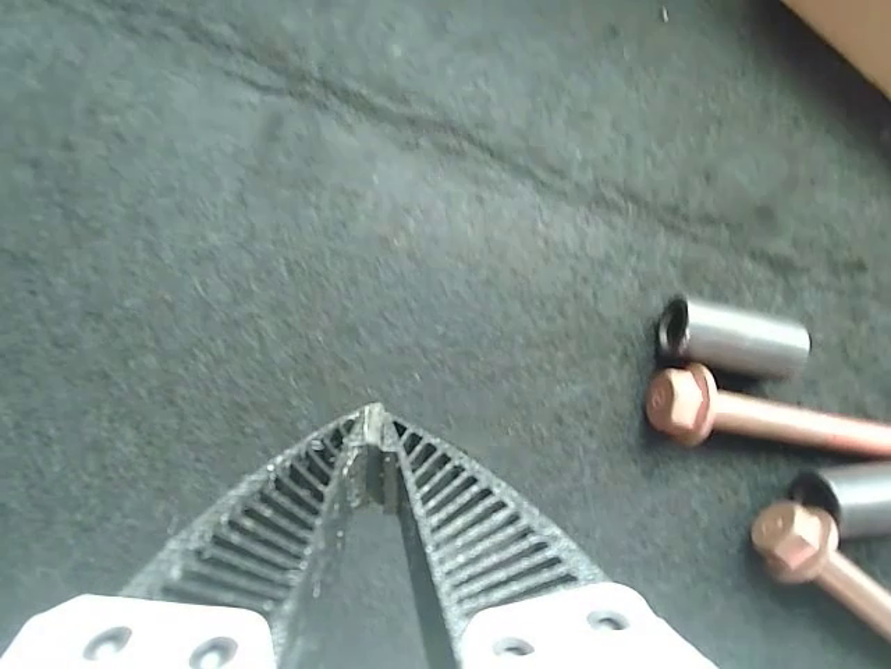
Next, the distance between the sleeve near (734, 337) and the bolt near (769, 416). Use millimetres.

23 mm

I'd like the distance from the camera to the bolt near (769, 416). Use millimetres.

172 mm

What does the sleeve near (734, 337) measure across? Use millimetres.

18 mm

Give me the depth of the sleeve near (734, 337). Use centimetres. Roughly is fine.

18 cm

